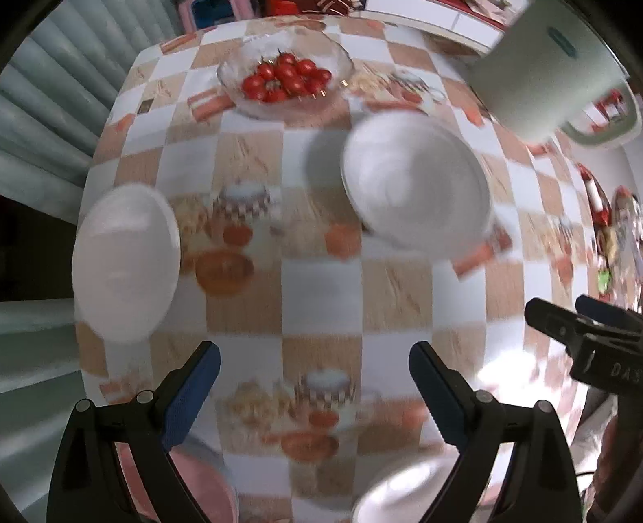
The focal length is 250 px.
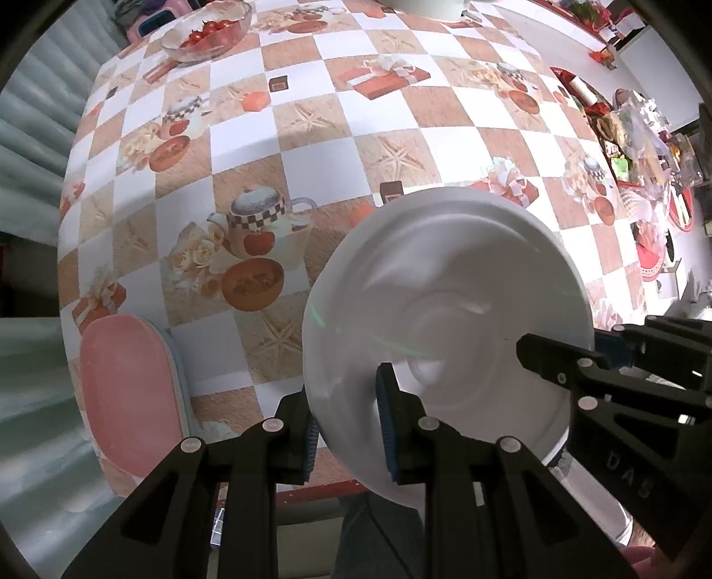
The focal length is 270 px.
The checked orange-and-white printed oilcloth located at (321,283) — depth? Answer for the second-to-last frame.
21.5 cm

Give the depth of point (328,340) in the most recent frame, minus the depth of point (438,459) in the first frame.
-9.6 cm

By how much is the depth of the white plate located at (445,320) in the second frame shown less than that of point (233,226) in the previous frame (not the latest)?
7.8 cm

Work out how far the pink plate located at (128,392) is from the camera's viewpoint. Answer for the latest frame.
18.8 cm

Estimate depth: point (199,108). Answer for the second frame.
22.2 cm

